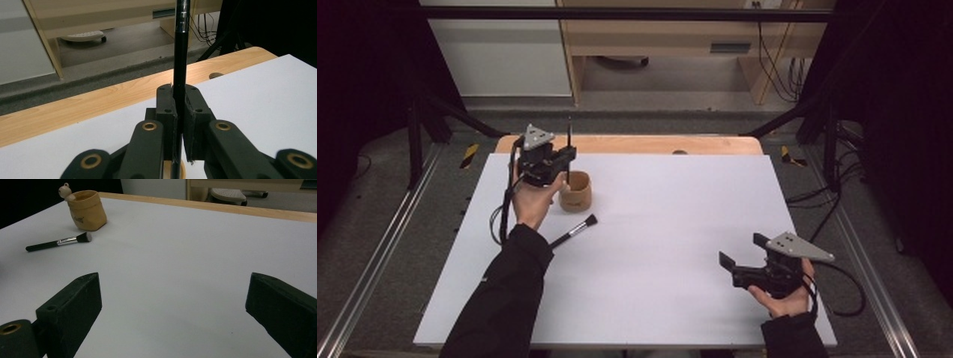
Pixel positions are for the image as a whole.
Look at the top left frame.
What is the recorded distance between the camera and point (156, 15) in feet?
4.678

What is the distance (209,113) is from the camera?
7.9 centimetres

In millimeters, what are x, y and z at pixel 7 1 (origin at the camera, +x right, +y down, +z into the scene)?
(-817, -476, 936)

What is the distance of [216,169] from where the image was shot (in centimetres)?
7.1

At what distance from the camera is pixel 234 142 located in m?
0.062

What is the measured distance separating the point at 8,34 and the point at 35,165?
1.130 meters

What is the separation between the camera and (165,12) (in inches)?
56.60

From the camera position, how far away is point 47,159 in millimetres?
266

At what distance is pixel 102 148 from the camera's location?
0.281m

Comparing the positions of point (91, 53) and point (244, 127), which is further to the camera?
point (91, 53)

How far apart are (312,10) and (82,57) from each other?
163.6cm

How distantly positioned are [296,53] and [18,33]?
1.675 m

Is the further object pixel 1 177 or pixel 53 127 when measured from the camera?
pixel 53 127

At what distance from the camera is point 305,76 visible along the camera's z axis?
436 mm

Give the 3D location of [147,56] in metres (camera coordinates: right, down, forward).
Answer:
(-0.098, -0.311, 1.627)

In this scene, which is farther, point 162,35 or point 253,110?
point 162,35

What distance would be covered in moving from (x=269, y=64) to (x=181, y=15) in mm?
488
